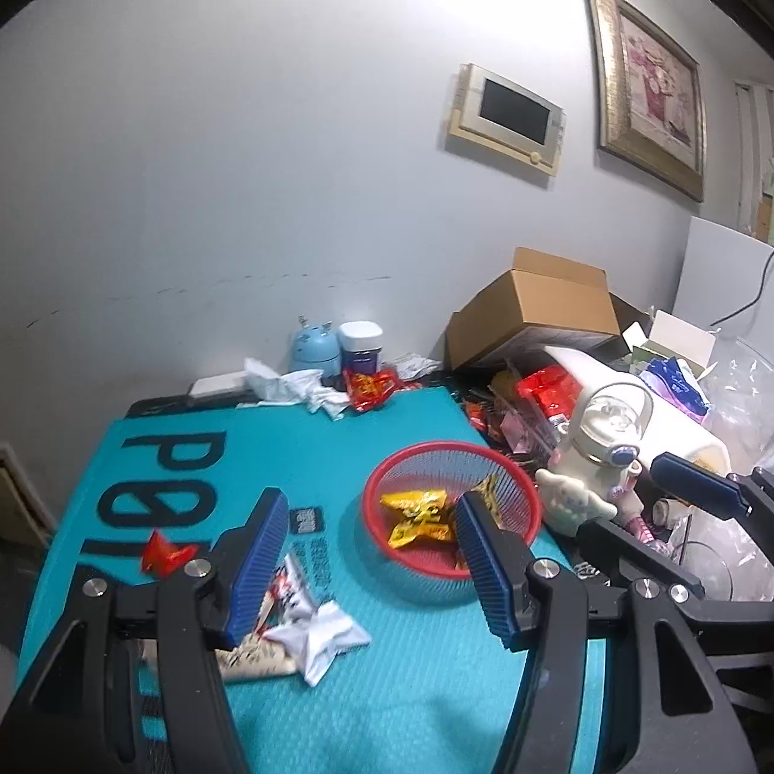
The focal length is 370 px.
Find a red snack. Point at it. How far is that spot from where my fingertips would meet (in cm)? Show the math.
Where the fingertips would meet: at (367, 498), depth ≈ 13.1 cm
Red snack: at (368, 390), depth ≈ 57.2 cm
Ahead = object depth - fingertip depth = 57.2 - 13.1 = 44.1 cm
Right of the fingertips ≈ 0.1 cm
Down from the fingertips ≈ -5.4 cm
Total distance = √(ahead² + right² + down²) = √(44.1² + 0.1² + (-5.4)²) = 44.4 cm
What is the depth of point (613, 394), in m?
0.340
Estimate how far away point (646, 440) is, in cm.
32.1
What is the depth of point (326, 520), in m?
0.394
